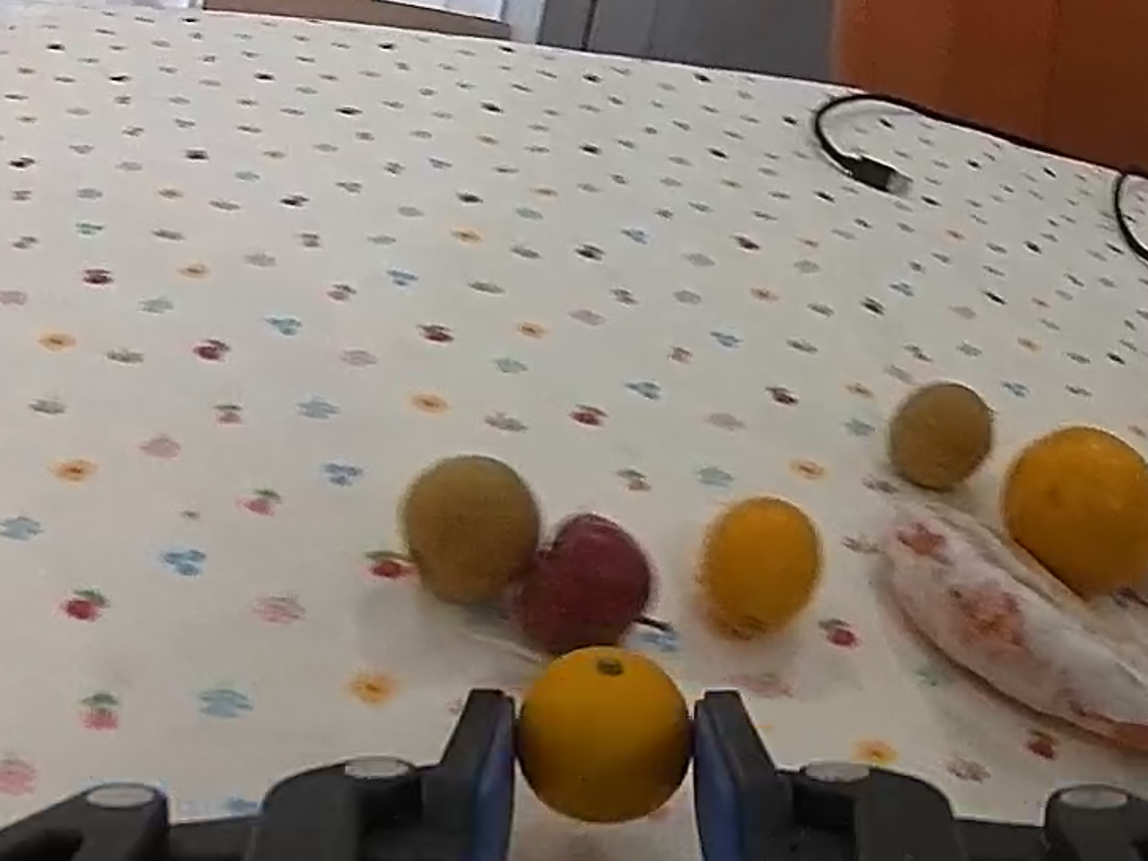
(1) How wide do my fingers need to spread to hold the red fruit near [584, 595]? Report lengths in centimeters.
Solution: 2.1
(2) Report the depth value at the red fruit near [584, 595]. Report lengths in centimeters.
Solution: 20.0
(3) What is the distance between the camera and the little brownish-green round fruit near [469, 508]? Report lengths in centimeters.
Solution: 20.1
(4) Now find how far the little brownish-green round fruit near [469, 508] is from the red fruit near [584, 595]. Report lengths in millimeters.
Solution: 25
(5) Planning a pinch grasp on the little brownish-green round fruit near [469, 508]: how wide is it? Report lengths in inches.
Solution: 0.9
